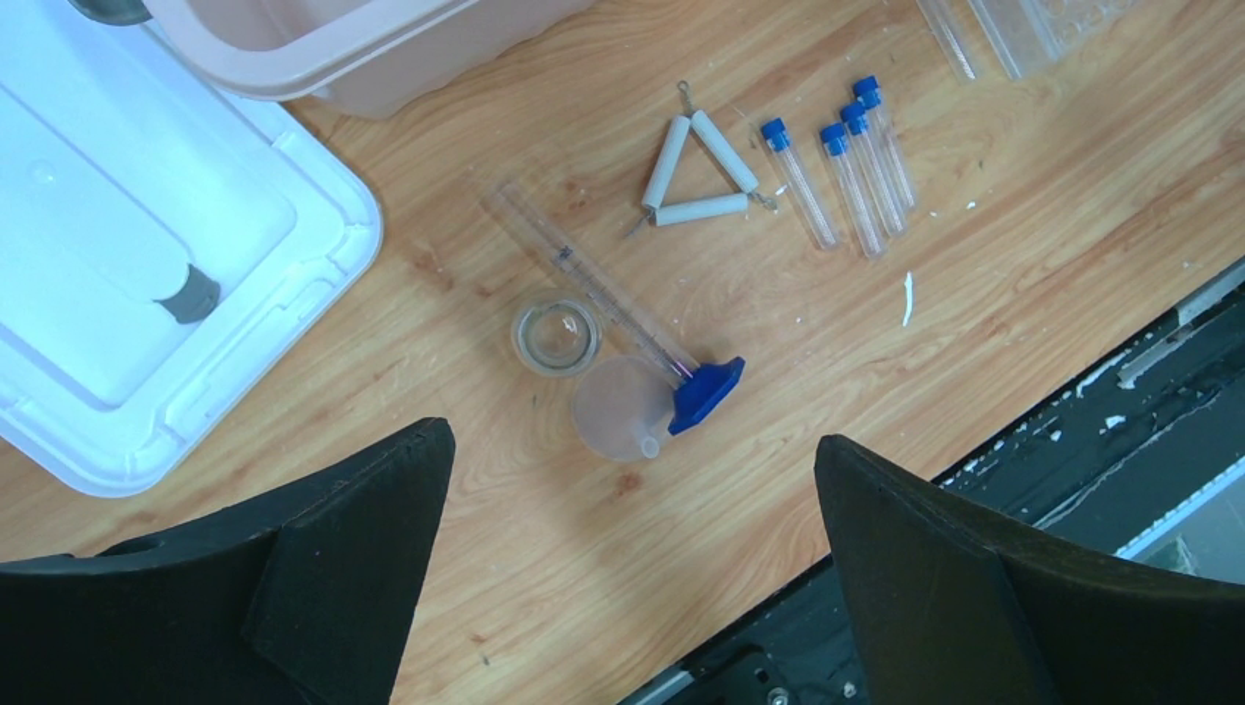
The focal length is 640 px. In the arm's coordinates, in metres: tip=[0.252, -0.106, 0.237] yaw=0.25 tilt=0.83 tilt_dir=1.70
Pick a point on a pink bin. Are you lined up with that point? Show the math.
Pink bin: pixel (356, 52)
Spot straight below the gripper: (586, 369)
Gap right in the picture ≈ -0.084 m
Gap up in the picture ≈ 0.115 m
Picture right, in the arm's axes = (cos(yaw), sin(yaw)) = (cos(0.25), sin(0.25)) = (0.969, 0.247)
Picture up, in the arm's axes = (-sin(yaw), cos(yaw)) = (-0.247, 0.969)
Move = gap right × picture right + gap up × picture up = -0.084 × (0.969, 0.247) + 0.115 × (-0.247, 0.969) = (-0.110, 0.091) m
Target = tip + move = (0.252, -0.106) + (-0.110, 0.091) = (0.142, -0.015) m
Distance to move = √((-0.110)² + 0.091²) = 0.143 m
Lined up (within 0.02 m)? 0.143 ≥ 0.02, so no
